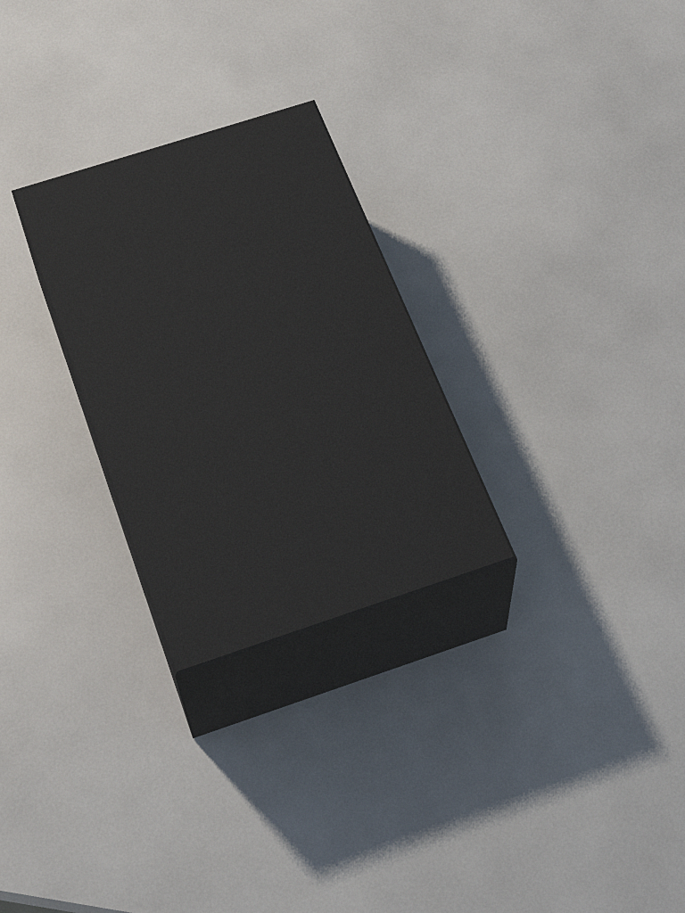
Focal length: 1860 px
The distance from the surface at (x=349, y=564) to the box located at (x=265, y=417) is 5 cm.
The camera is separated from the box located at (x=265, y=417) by 49 cm.
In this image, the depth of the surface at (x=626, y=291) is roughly 56 cm.
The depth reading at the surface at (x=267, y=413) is 49 cm.
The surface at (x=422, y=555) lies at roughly 47 cm from the camera.
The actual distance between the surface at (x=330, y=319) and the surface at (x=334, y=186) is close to 4 cm.
